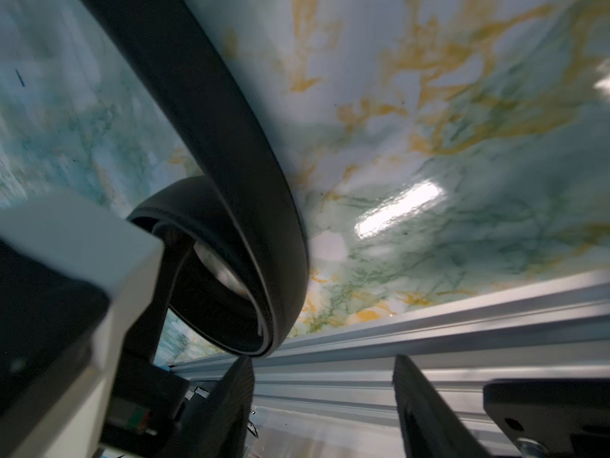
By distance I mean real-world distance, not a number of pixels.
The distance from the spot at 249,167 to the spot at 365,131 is 0.04 meters.
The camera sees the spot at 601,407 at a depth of 0.09 meters.
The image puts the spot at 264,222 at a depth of 0.10 meters.
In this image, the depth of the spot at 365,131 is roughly 0.09 meters.
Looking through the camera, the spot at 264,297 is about 0.12 meters away.
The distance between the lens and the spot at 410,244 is 0.10 meters.
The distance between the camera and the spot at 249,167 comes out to 0.10 meters.
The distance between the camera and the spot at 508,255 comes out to 0.09 meters.
